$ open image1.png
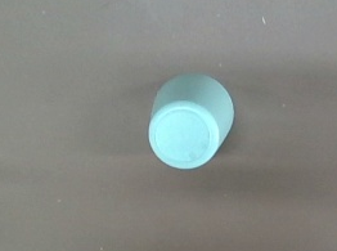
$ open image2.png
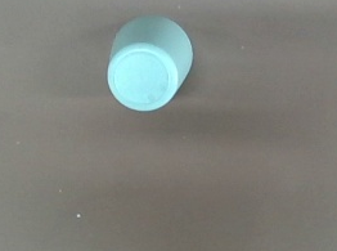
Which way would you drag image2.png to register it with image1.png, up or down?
down
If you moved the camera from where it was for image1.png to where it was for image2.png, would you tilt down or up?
down
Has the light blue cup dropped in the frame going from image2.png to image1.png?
yes
